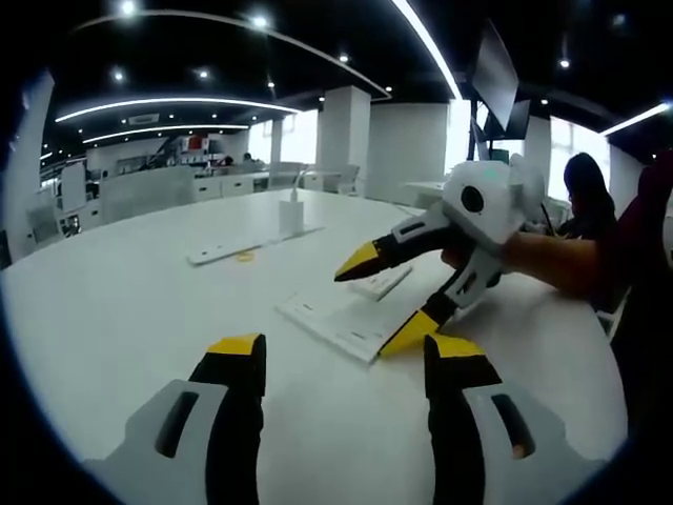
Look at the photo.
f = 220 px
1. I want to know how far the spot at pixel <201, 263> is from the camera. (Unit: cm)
30.2
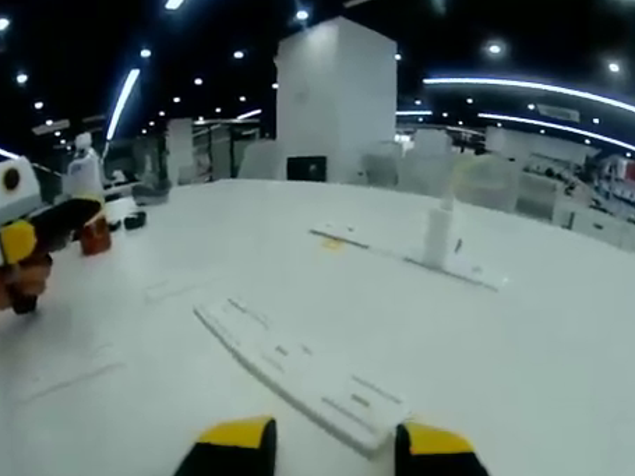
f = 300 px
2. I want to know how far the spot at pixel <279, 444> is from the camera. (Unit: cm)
10.7
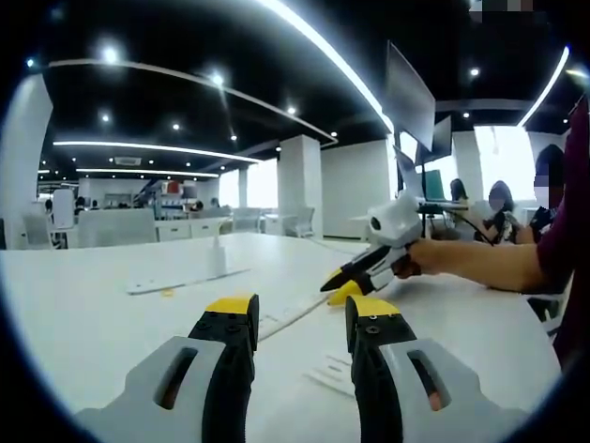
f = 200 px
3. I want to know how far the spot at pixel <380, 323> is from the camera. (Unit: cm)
7.7
